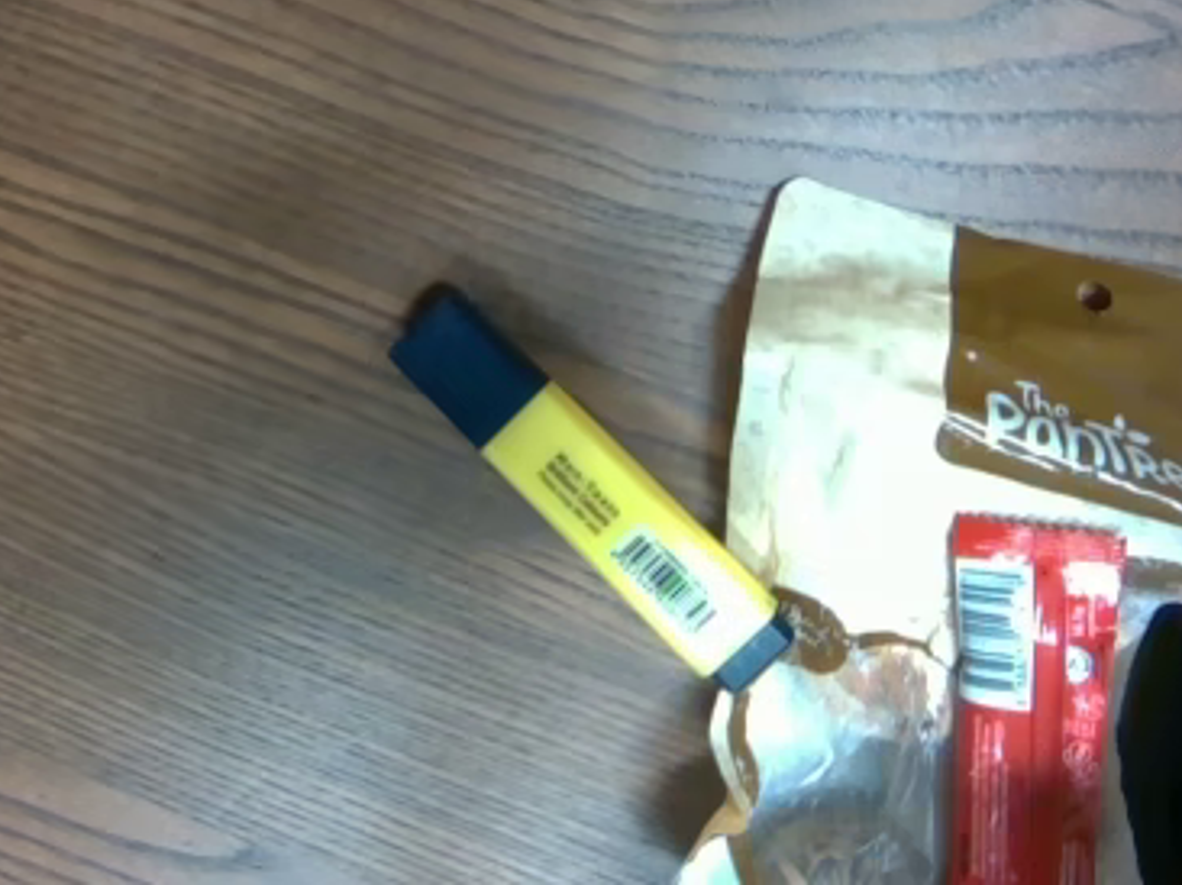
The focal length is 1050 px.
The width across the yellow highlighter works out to 2.4cm.
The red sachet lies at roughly 23.1cm from the camera.
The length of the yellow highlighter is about 12.0cm.
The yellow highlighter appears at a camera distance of 25.5cm.
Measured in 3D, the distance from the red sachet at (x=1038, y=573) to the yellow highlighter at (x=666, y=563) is 8.2cm.
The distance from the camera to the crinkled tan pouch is 23.0cm.
